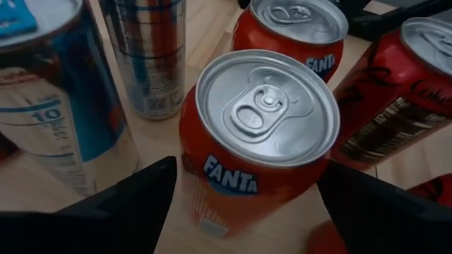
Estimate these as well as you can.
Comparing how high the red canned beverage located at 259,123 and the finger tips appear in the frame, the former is higher.
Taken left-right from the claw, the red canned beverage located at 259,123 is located 0.1 centimeters to the right.
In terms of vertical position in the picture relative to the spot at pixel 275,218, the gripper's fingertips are further up.
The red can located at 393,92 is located 9.5 centimeters from the end effector's fingertips.
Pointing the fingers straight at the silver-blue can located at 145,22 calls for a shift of 6.0 centimeters to the left and 6.9 centimeters up.
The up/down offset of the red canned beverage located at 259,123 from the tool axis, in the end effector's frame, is 3.0 centimeters up.
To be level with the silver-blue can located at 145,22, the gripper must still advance 5.4 centimeters.
